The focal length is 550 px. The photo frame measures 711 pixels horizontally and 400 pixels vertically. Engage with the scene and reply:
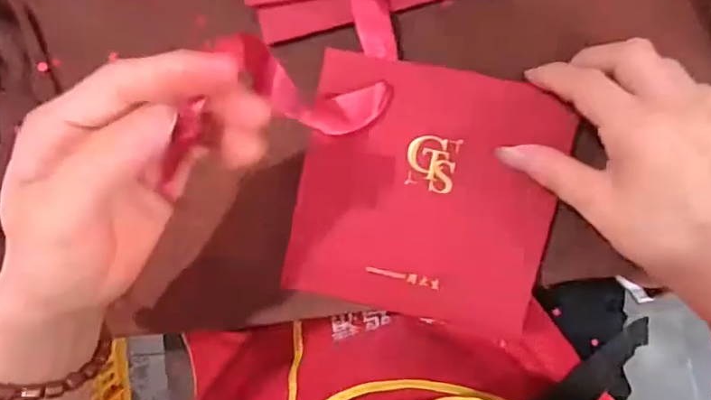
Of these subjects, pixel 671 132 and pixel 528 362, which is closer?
pixel 671 132

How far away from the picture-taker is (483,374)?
376mm

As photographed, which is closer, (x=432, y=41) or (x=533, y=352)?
(x=432, y=41)

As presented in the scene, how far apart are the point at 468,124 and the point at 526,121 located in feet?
0.10

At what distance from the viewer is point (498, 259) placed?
0.30 metres

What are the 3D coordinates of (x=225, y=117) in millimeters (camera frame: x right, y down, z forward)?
(-47, -30, 197)

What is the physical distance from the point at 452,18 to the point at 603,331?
0.27 m

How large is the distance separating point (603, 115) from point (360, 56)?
0.413 feet

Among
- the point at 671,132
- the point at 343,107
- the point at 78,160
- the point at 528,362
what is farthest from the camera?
the point at 528,362

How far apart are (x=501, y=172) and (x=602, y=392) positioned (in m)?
0.20

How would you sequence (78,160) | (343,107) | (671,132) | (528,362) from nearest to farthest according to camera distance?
(78,160)
(671,132)
(343,107)
(528,362)

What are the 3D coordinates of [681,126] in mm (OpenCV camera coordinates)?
(136, -30, 232)

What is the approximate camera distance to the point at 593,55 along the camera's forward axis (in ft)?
0.90

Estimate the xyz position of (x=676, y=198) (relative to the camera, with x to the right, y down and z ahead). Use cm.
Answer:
(13.6, -0.1, 23.6)

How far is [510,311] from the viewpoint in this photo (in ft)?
1.01

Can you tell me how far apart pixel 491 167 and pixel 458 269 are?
0.06 metres

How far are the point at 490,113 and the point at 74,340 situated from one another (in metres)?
0.23

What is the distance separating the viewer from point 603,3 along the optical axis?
298mm

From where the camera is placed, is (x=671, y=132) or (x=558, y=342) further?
(x=558, y=342)

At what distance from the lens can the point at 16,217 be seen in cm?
18.8

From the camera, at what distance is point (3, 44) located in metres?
0.32

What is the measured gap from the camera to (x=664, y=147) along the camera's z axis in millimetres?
235

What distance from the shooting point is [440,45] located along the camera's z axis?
0.31 m
